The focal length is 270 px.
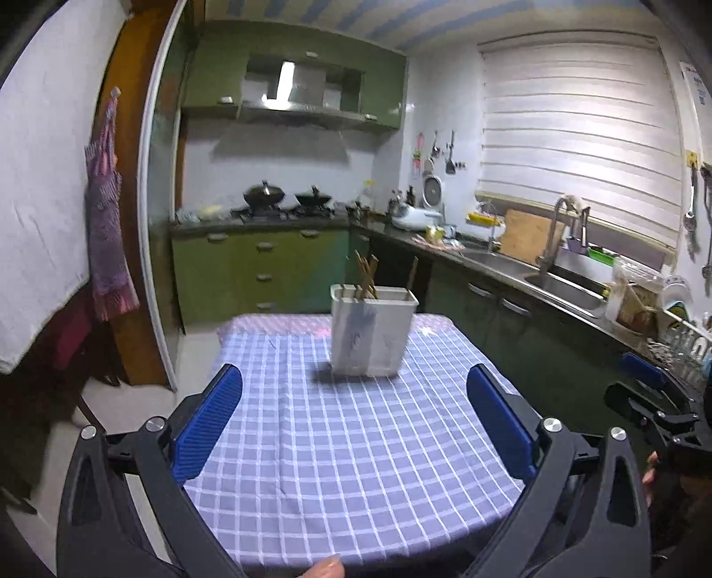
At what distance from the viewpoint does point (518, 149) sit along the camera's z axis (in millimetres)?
1308

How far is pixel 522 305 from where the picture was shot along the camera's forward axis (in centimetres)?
86.5

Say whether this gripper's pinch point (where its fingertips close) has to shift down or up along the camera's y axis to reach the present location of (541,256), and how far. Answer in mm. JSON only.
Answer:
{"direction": "up", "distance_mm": 201}

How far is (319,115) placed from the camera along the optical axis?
1702 mm

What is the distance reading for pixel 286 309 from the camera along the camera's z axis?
2035mm

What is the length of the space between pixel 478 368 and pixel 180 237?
1829mm

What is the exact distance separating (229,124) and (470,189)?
6.238ft

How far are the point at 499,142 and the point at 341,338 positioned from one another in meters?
1.727

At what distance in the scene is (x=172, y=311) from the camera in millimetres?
1492

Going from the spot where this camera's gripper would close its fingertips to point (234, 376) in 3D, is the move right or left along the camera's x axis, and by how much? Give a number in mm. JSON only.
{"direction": "left", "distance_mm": 51}

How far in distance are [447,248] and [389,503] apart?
1.271 metres

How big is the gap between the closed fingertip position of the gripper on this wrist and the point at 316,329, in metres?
0.539

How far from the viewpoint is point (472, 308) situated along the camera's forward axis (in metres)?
1.092

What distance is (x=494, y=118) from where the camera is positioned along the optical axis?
140.0 cm

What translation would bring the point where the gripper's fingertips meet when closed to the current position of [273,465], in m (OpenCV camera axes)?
(-0.105, 0.196, 0.169)

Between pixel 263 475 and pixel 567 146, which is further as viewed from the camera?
pixel 567 146

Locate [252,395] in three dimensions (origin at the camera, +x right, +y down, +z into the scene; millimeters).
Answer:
(-171, 178, 423)

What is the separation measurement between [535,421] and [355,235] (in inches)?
75.43

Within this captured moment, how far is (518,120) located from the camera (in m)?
1.245

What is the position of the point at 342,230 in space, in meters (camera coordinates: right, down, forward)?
(-0.076, -0.449, 1.978)

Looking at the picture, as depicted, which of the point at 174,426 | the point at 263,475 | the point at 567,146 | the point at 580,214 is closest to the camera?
the point at 174,426

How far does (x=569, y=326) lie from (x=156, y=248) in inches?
73.42

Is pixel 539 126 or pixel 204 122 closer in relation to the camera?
pixel 539 126

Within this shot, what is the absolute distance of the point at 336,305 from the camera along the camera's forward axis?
1.472 feet

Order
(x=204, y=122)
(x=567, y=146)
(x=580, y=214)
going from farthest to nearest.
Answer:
(x=204, y=122), (x=567, y=146), (x=580, y=214)

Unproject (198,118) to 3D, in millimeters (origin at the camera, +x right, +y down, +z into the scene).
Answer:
(-1202, -1349, 1564)
